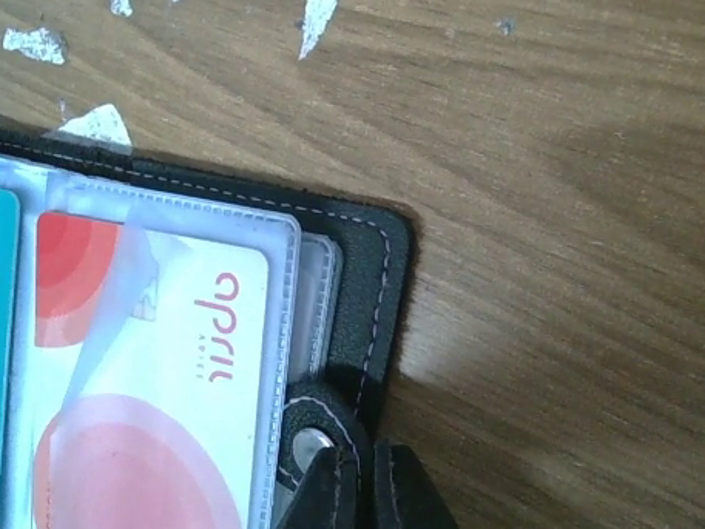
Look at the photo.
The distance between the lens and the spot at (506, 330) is 9.4 cm.
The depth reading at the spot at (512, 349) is 9.4 cm.
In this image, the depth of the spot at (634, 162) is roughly 8.5 cm.
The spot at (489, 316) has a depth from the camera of 9.5 cm.
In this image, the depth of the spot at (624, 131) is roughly 8.5 cm.
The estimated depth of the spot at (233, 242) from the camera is 10.0 cm.
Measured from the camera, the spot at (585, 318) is 8.9 cm away.
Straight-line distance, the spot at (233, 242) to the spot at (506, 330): 4.6 cm.
